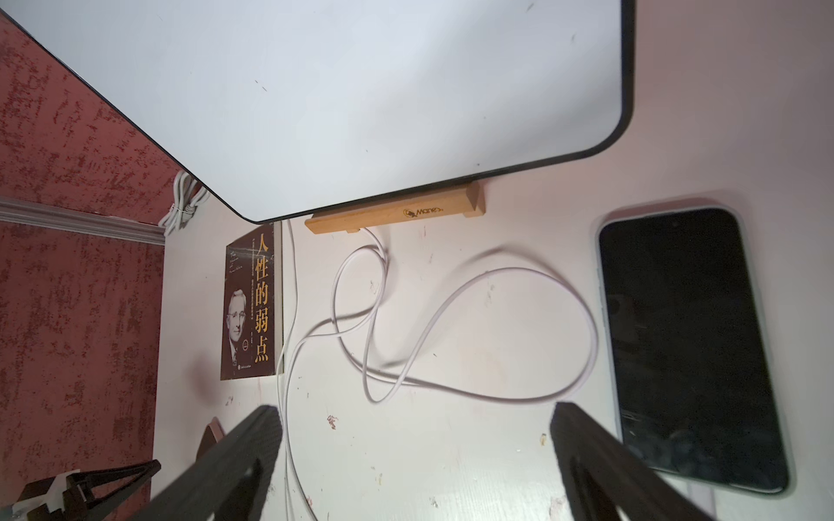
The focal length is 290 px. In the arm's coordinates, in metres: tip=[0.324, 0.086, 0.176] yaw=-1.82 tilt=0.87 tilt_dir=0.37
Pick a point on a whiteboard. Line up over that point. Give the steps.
Whiteboard: at (314, 103)
Spot straight below the gripper: (535, 365)
Error right in the image ≈ -0.109 m
Error up in the image ≈ 0.176 m
Image right, in the arm's axes = (cos(yaw), sin(yaw)) = (cos(-1.82), sin(-1.82)) = (-0.247, -0.969)
Image up, in the arm's axes = (-sin(yaw), cos(yaw)) = (0.969, -0.247)
Move = error right * image right + error up * image up = -0.109 * (-0.247, -0.969) + 0.176 * (0.969, -0.247) = (0.197, 0.062) m
Goal = tip + move = (0.324, 0.086) + (0.197, 0.062) = (0.521, 0.148) m
Length of the move = sqrt(0.197^2 + 0.062^2) = 0.207 m
Lined up already (within 0.02 m)? 0.207 >= 0.02, so no
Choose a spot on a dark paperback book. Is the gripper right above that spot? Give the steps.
Dark paperback book: at (250, 306)
Spot straight below the gripper: (535, 365)
Error right in the image ≈ -0.395 m
Error up in the image ≈ 0.050 m
Image right, in the arm's axes = (cos(yaw), sin(yaw)) = (cos(-1.82), sin(-1.82)) = (-0.247, -0.969)
Image up, in the arm's axes = (-sin(yaw), cos(yaw)) = (0.969, -0.247)
Move = error right * image right + error up * image up = -0.395 * (-0.247, -0.969) + 0.050 * (0.969, -0.247) = (0.146, 0.370) m
Goal = tip + move = (0.324, 0.086) + (0.146, 0.370) = (0.470, 0.456) m
Length of the move = sqrt(0.146^2 + 0.370^2) = 0.398 m
Lined up (within 0.02 m)? 0.398 >= 0.02, so no
